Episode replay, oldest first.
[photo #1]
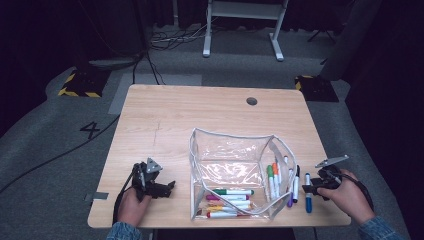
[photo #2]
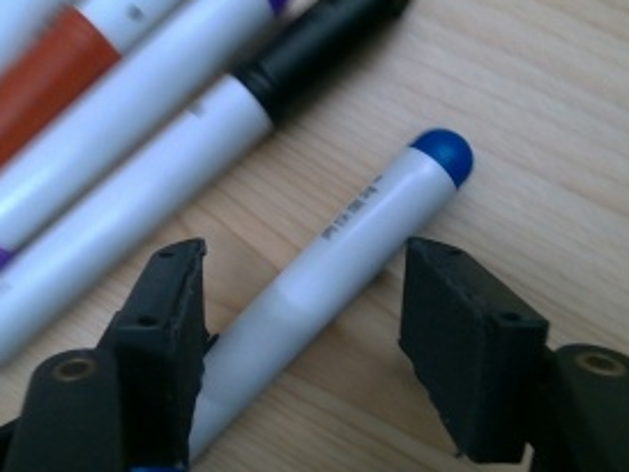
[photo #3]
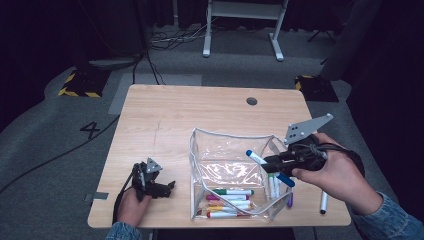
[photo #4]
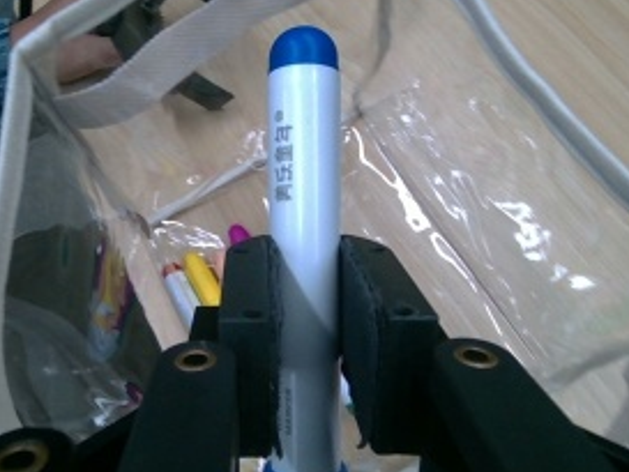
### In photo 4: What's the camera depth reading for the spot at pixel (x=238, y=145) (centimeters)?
40.0 cm

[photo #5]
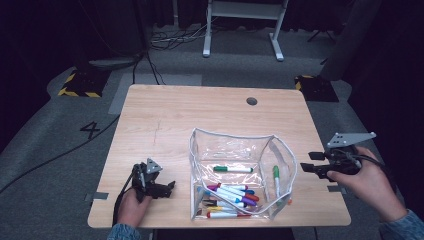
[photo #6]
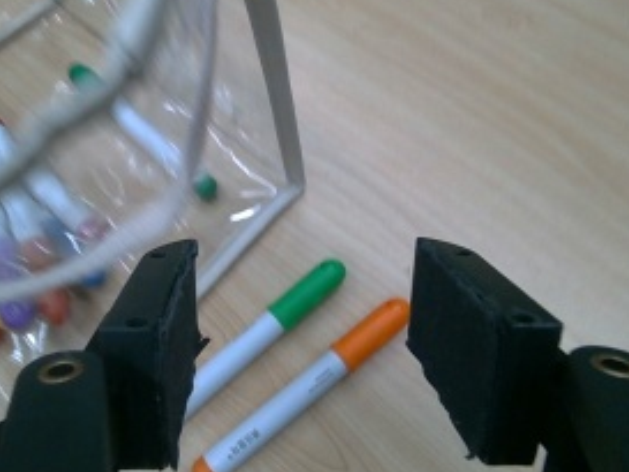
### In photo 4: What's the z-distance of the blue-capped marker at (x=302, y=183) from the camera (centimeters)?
11.0 cm

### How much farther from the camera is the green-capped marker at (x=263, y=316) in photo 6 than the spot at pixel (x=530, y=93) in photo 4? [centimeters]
9.3 cm

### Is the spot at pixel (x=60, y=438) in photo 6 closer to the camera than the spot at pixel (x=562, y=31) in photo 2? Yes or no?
yes

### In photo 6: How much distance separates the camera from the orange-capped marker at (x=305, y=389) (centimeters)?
24.4 cm

